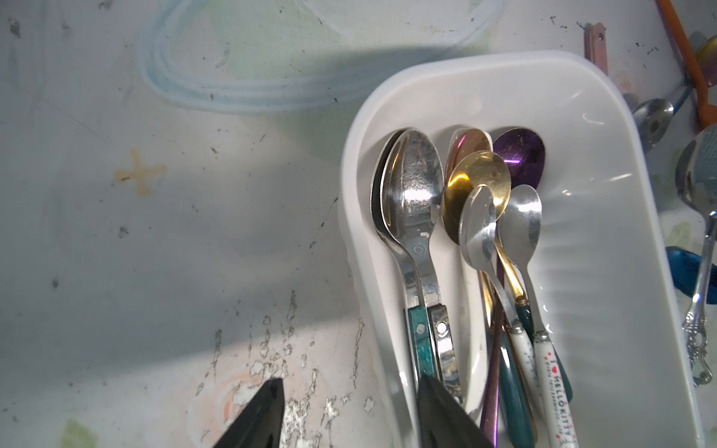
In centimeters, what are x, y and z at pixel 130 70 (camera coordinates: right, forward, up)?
(-12.0, 13.8, 8.6)

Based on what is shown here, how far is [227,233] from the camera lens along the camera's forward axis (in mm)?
145

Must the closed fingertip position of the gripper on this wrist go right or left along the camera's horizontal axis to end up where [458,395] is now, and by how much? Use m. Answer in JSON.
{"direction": "right", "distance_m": 0.067}

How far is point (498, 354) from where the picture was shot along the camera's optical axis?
162 mm

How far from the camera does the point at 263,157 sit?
5.94 inches

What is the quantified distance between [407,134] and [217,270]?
128mm

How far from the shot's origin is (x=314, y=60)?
160 mm

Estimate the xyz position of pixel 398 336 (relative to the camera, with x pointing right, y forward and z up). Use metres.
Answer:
(0.030, 0.161, -0.059)

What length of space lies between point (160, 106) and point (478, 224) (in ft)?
0.62

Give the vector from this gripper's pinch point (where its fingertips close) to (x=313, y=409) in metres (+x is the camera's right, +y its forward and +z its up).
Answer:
(-0.023, 0.056, -0.046)

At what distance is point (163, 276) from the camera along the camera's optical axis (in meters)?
0.14

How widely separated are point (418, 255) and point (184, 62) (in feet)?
0.56

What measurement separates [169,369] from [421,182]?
167mm

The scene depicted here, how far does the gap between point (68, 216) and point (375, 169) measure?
0.16 meters

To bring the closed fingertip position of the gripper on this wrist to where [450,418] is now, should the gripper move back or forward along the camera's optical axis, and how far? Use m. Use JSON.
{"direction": "back", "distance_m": 0.028}

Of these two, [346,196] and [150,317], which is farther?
[150,317]

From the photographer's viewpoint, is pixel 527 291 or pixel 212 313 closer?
pixel 212 313

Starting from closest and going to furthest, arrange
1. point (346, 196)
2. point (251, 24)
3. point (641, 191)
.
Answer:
1. point (346, 196)
2. point (641, 191)
3. point (251, 24)

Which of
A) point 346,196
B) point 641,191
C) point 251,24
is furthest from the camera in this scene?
point 251,24

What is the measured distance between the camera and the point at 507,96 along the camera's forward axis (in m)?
0.14

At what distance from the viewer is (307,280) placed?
15.4cm

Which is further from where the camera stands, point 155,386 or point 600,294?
point 600,294

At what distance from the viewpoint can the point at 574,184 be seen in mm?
159

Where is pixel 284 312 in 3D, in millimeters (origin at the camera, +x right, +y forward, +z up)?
(-40, 150, -41)

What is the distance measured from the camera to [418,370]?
0.502ft

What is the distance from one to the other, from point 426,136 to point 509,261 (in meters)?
0.10

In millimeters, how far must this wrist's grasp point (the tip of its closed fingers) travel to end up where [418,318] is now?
71
